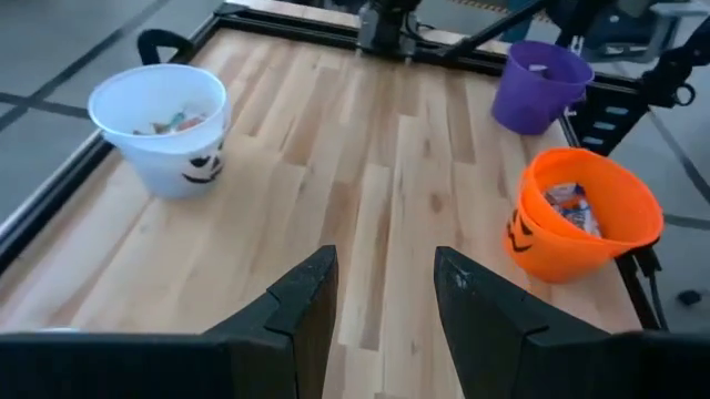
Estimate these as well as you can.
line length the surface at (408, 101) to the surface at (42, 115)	202 cm
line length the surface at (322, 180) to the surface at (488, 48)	61 cm
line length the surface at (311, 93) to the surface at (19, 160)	168 cm
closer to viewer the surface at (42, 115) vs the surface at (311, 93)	the surface at (311, 93)
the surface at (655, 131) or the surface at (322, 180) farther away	the surface at (655, 131)
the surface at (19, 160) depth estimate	158 cm
